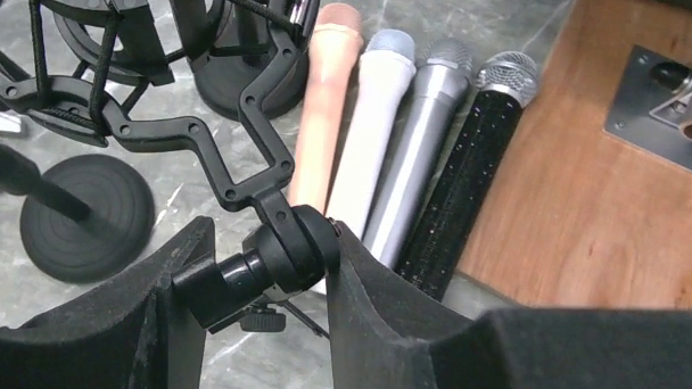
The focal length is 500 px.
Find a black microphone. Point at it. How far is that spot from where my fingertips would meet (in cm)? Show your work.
Where the fingertips would meet: pixel (267, 227), depth ~ 14.9 cm
Black microphone: pixel (507, 81), depth ~ 40.8 cm
Forward = object depth - fingertip depth = 40.8 - 14.9 = 25.9 cm
Right of the fingertips ~ 18.8 cm
Down from the fingertips ~ -8.8 cm
Straight-line distance = sqrt(forward**2 + right**2 + down**2) = sqrt(25.9**2 + 18.8**2 + (-8.8)**2) = 33.2 cm
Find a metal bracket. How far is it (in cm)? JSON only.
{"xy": [641, 99], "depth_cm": 42.8}
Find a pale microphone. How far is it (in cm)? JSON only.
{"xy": [443, 76], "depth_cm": 41.5}
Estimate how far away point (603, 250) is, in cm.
39.0
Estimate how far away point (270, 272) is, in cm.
11.3
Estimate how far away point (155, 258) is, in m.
0.108
